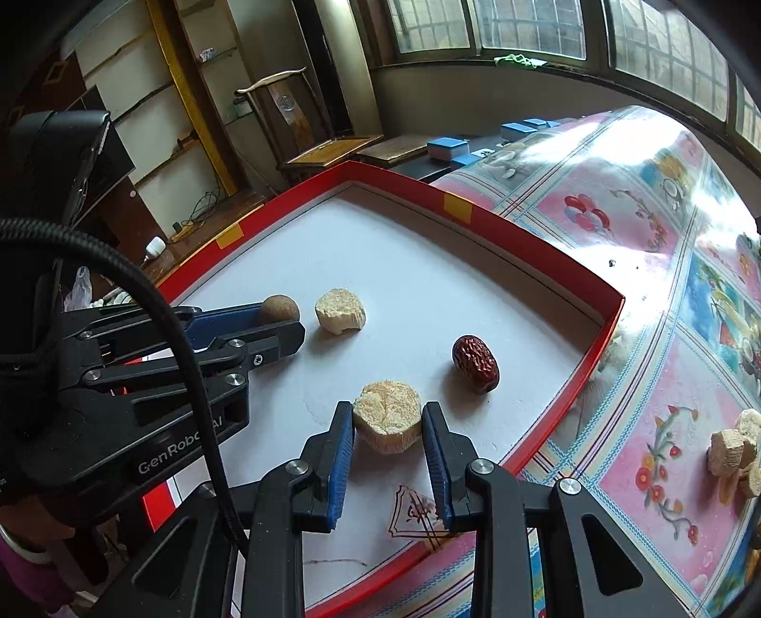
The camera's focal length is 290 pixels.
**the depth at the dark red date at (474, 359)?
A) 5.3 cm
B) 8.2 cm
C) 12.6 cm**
C)

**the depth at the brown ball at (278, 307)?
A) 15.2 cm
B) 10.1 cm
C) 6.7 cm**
A)

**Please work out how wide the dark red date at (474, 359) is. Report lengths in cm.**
1.6 cm.

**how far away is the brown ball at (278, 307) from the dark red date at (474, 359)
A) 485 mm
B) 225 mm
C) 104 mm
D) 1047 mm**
C)

